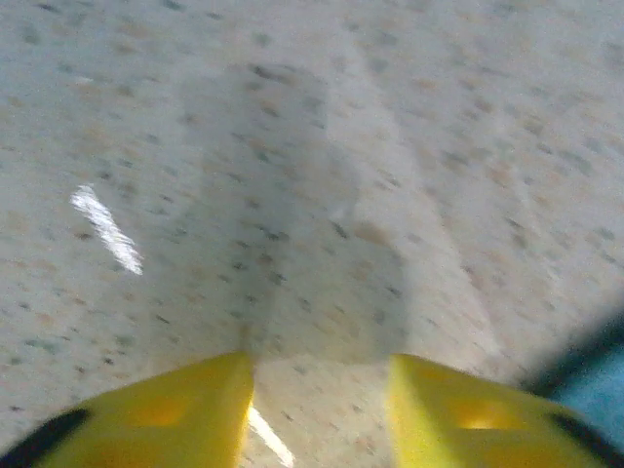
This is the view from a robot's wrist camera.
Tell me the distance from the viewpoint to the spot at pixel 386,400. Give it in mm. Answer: 101 millimetres
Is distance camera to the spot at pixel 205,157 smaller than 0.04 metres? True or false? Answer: false
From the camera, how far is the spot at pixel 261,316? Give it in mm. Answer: 89 millimetres
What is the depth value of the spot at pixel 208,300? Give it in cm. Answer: 8.6 centimetres
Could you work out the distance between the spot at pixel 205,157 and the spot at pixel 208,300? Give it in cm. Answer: 3.2 centimetres
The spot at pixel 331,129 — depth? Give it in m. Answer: 0.080 metres
